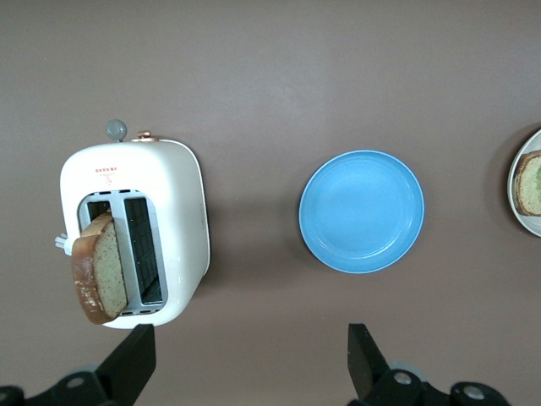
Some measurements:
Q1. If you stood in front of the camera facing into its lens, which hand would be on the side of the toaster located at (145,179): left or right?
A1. Right

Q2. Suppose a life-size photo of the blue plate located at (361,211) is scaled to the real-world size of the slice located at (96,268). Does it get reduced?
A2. Yes

